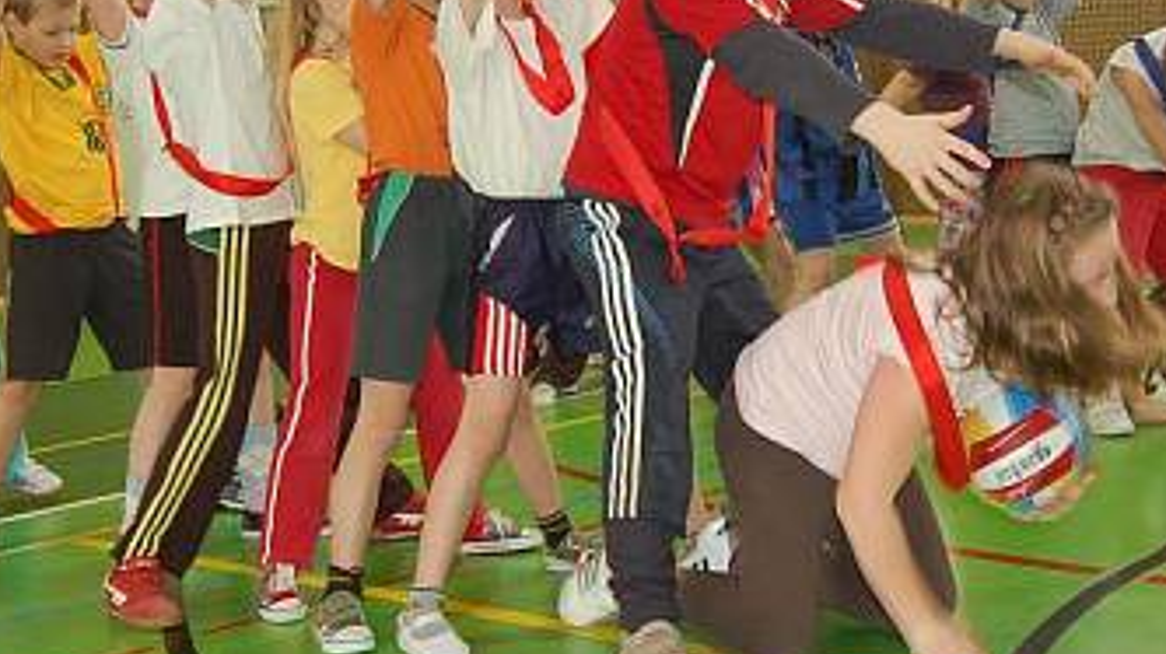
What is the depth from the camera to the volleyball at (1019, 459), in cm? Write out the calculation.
Edges: (1022, 384), (1022, 521)
True size across the line of sight ≈ 23.5 cm
Size in the image = 521 - 384 = 137 px
Focal length ≈ 1840 px
Depth = focal length · true size / size in the image = 1840 · 23.5 / 137 = 315.6 cm
